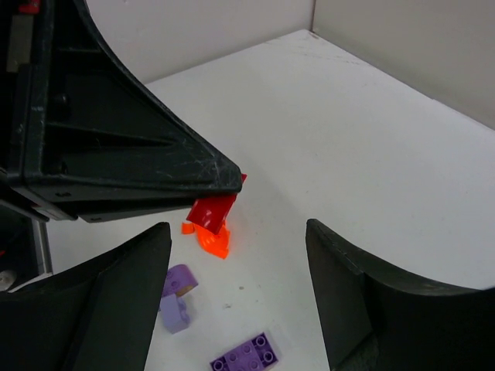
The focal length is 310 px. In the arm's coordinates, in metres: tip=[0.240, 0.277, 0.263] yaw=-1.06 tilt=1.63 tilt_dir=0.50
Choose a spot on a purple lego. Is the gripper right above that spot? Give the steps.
Purple lego: at (253, 355)
Going straight down, the gripper lands at: (258, 354)
Error right in the picture ≈ -0.005 m
Error up in the picture ≈ -0.002 m
Picture right, in the arm's axes = (cos(yaw), sin(yaw)) = (cos(-1.06), sin(-1.06)) = (0.489, -0.872)
Picture up, in the arm's axes = (-sin(yaw), cos(yaw)) = (0.872, 0.489)
Move = error right × picture right + error up × picture up = -0.005 × (0.489, -0.872) + (-0.002) × (0.872, 0.489) = (-0.004, 0.003) m
Goal = tip + move = (0.240, 0.277) + (-0.004, 0.003) = (0.236, 0.280) m
Length of the move = √((-0.004)² + 0.003²) = 0.005 m
Lined up (within 0.02 m)? 0.005 < 0.02, so yes
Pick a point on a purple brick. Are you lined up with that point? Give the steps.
Purple brick: at (175, 318)
Going straight down, the gripper lands at: (258, 354)
Error right in the picture ≈ -0.087 m
Error up in the picture ≈ 0.034 m
Picture right, in the arm's axes = (cos(yaw), sin(yaw)) = (cos(-1.06), sin(-1.06)) = (0.489, -0.872)
Picture up, in the arm's axes = (-sin(yaw), cos(yaw)) = (0.872, 0.489)
Move = error right × picture right + error up × picture up = -0.087 × (0.489, -0.872) + 0.034 × (0.872, 0.489) = (-0.013, 0.092) m
Goal = tip + move = (0.240, 0.277) + (-0.013, 0.092) = (0.227, 0.369) m
Length of the move = √((-0.013)² + 0.092²) = 0.093 m
Lined up (within 0.02 m)? 0.093 ≥ 0.02, so no
